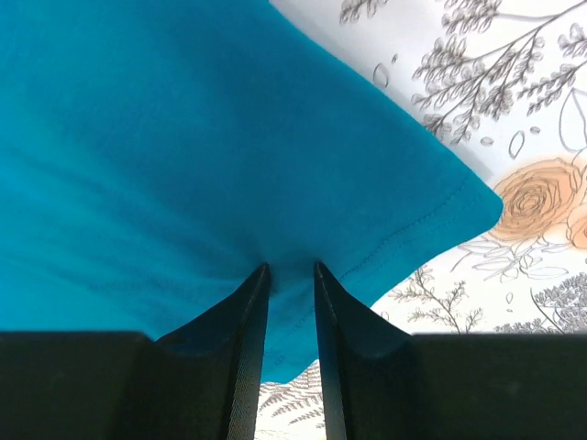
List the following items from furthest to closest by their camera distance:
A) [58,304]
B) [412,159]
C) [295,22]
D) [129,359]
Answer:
[58,304], [412,159], [295,22], [129,359]

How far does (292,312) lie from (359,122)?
9.0cm

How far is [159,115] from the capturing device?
106 mm

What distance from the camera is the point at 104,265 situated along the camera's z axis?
5.45 inches

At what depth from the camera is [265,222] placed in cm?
13.3

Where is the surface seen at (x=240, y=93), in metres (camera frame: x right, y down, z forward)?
(-0.015, -0.038, 0.104)

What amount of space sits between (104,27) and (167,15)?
0.055ft

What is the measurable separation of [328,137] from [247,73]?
0.103 feet

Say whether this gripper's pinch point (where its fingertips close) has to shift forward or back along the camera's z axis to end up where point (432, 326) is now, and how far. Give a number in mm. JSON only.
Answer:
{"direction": "forward", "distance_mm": 39}

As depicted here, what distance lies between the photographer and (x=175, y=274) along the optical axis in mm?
143

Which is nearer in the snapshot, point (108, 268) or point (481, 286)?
point (108, 268)

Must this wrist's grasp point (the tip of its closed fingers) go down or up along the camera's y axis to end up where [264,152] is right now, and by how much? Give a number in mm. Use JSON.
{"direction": "up", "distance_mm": 42}

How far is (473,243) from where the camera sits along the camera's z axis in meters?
0.152

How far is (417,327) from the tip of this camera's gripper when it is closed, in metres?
0.084

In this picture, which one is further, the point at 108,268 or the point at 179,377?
the point at 108,268

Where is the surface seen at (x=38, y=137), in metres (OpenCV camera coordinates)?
(-0.076, -0.026, 0.106)

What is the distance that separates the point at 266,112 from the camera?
0.355 ft

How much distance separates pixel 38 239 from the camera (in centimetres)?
12.9

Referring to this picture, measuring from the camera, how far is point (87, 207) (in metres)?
0.122

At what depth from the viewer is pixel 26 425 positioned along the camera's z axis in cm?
2.9

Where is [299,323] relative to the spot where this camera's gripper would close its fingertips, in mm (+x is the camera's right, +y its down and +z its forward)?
(4, 27, 18)

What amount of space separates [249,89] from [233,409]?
0.082 metres

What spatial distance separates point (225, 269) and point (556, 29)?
132 millimetres

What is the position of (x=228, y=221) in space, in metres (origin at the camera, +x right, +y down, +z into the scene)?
(-0.024, -0.001, 0.131)

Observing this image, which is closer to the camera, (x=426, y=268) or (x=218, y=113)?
(x=218, y=113)

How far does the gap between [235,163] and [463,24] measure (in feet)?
0.254

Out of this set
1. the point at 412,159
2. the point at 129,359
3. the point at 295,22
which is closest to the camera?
the point at 129,359
